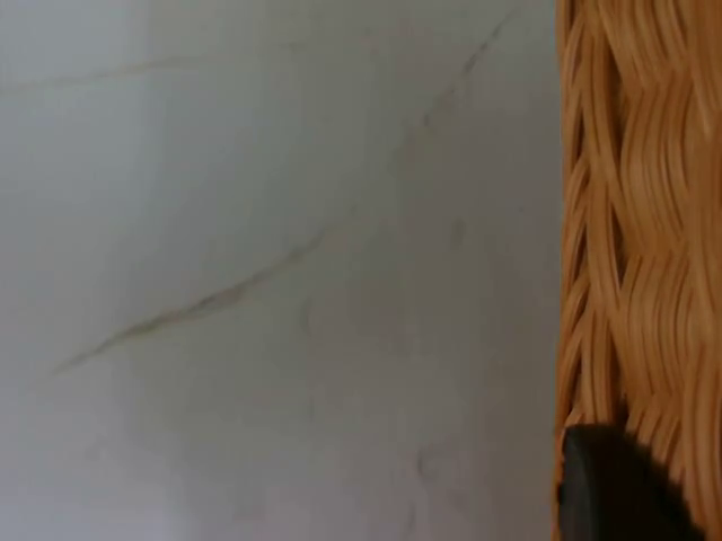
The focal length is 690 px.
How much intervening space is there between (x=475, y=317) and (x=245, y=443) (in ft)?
0.24

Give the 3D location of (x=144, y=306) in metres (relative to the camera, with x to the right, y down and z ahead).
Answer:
(-0.050, 0.005, 0.156)

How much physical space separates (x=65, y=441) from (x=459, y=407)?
0.10m

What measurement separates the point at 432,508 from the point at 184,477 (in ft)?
0.23

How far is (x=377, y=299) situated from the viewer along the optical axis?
0.18 m

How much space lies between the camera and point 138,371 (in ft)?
0.51

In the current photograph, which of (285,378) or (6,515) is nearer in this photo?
(6,515)

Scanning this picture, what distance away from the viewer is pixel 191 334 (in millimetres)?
161

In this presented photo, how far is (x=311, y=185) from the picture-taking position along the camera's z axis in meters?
0.18

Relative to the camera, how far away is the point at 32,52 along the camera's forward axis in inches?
6.00

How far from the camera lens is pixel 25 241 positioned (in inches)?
5.79

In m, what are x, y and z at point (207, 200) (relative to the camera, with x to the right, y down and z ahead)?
(-0.038, -0.020, 0.164)

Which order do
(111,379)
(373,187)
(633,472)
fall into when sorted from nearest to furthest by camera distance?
1. (633,472)
2. (111,379)
3. (373,187)

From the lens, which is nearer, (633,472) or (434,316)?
(633,472)

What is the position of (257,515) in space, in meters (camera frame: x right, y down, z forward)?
(-0.026, 0.055, 0.165)

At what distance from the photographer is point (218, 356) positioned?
0.16 m

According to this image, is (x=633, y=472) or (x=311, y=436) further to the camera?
(x=311, y=436)

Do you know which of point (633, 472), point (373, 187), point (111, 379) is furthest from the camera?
point (373, 187)

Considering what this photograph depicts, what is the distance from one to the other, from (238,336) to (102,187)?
45mm

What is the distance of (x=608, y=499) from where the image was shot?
11.6cm

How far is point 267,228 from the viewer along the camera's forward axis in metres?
0.17

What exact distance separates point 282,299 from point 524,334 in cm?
7.7

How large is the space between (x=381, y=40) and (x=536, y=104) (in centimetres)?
5.5
